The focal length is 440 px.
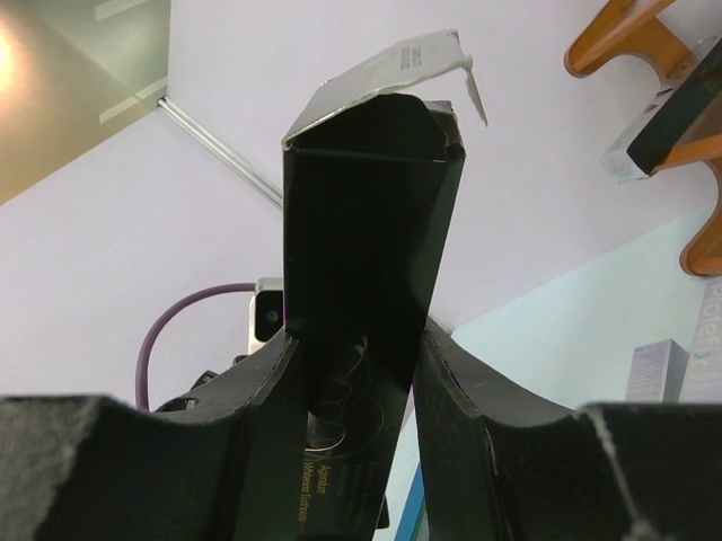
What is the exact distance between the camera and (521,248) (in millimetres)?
849

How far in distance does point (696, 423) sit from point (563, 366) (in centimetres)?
67.1

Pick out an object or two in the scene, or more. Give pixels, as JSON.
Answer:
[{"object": "shelf", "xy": [632, 33]}]

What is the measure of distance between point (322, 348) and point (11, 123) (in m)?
1.333

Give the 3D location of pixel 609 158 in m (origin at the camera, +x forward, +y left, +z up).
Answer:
(0.478, -0.266, 0.126)

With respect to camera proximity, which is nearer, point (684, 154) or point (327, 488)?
point (327, 488)

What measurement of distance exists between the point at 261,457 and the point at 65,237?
99.5 centimetres

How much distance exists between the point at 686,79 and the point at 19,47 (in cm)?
129.3

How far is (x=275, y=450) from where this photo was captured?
81mm

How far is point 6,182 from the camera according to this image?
44.16 inches

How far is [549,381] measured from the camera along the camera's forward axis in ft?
2.109

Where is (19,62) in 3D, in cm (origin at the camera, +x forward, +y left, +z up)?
(101.6, 80.5, 49.0)

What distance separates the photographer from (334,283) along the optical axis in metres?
0.113

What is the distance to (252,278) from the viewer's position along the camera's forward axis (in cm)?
100.6

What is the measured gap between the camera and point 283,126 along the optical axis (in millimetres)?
932

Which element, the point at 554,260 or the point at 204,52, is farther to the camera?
the point at 204,52

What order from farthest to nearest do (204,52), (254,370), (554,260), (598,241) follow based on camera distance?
(204,52), (554,260), (598,241), (254,370)

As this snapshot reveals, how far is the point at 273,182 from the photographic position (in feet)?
3.523
